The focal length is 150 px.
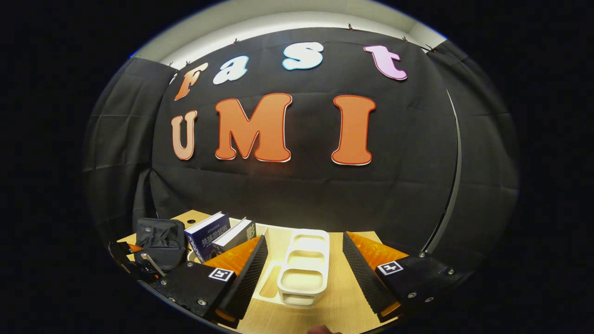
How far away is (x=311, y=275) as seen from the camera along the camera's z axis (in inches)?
10.04

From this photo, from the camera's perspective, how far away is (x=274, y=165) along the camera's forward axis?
597 mm

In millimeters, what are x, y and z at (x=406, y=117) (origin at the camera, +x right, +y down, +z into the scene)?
(461, -257, 466)

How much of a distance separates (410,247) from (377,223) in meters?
0.38

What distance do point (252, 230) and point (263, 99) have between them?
54.3 cm

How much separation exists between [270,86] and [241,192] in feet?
1.84

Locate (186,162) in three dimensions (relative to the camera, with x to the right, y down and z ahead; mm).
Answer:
(-653, -59, 687)

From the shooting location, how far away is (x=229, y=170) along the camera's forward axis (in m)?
0.65

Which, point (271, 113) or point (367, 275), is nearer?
point (367, 275)

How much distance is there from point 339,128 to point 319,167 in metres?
0.19

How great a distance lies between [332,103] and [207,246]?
66.1cm

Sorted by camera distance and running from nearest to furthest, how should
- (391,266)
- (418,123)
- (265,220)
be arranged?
1. (391,266)
2. (418,123)
3. (265,220)

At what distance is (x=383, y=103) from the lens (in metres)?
0.47

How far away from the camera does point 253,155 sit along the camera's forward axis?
597 mm

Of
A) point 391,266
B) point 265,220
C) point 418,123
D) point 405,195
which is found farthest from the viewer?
point 265,220

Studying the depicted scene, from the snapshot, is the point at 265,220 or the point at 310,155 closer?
the point at 310,155

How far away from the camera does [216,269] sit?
0.07 metres

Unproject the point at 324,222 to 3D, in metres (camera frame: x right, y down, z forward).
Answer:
(0.122, 0.276, 0.651)

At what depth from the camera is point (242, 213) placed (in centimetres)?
71.2

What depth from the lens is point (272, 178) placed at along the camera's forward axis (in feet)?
2.03

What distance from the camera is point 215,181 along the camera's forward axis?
67.9 cm

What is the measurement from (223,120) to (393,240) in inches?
43.80
